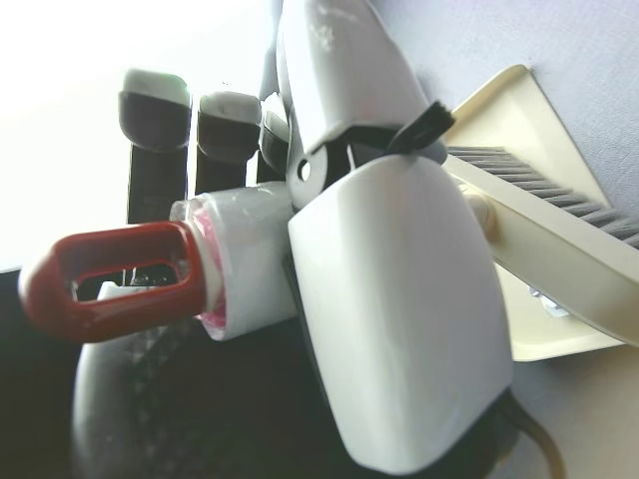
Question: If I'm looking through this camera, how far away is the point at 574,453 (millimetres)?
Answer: About 228 mm.

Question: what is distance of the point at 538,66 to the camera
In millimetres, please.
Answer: About 183 mm.

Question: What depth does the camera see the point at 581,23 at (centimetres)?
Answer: About 16.0 cm.

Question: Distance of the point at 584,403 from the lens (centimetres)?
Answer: About 21.2 cm.

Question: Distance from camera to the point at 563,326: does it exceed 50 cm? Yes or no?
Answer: No.

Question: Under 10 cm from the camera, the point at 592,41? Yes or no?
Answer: No.

